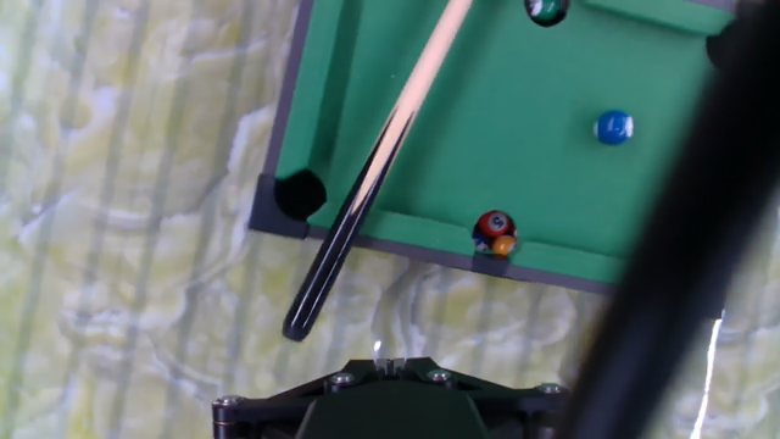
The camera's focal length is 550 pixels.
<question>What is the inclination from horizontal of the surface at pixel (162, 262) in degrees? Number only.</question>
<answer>0</answer>
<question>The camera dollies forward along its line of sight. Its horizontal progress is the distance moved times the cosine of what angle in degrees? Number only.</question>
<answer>86</answer>
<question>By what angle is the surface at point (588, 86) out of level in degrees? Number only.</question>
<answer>1</answer>
